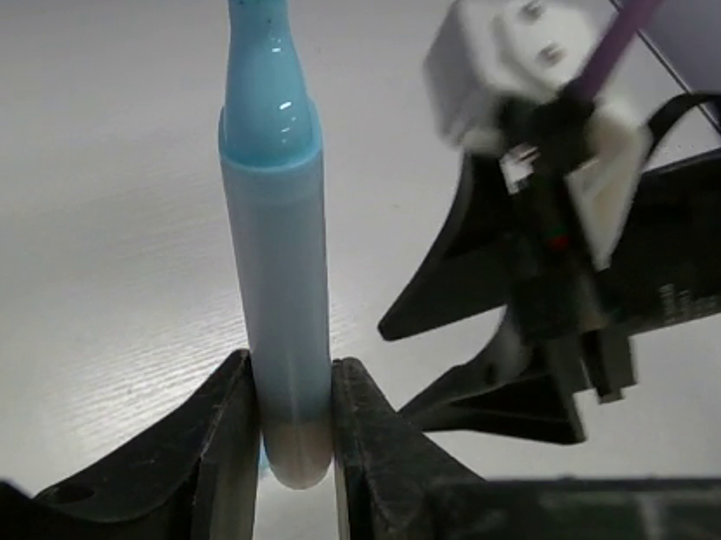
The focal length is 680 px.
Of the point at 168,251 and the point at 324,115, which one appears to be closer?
the point at 168,251

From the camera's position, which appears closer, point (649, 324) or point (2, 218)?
point (649, 324)

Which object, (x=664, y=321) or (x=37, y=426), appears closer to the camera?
(x=664, y=321)

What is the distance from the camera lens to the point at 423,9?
66.9 centimetres

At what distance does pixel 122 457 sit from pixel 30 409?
12.59 inches

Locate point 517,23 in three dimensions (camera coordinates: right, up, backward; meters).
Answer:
(0.041, 0.065, -0.182)

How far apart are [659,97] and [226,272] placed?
53.5 cm

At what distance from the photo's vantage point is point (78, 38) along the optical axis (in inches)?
19.67

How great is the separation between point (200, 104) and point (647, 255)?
37.6 centimetres

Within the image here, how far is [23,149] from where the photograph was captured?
0.437 m

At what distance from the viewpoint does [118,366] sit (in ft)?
1.279

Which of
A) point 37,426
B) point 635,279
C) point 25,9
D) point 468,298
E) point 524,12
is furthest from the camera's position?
point 25,9

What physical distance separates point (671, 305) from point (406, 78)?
42.3 centimetres

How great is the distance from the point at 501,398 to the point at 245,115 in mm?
208

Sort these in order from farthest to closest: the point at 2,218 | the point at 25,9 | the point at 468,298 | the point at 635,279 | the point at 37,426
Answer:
the point at 25,9
the point at 2,218
the point at 37,426
the point at 468,298
the point at 635,279

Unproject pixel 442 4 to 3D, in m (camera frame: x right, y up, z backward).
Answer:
(0.081, 0.264, -0.686)

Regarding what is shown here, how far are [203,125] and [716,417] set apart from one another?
45.6cm

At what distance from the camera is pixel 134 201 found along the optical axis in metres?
0.447

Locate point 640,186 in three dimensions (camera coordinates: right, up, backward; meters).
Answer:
(0.094, 0.028, -0.234)

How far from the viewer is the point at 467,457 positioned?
44.2 cm

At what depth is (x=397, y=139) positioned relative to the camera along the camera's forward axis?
1.857 feet

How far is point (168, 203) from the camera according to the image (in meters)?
0.457

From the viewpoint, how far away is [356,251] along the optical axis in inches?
19.40
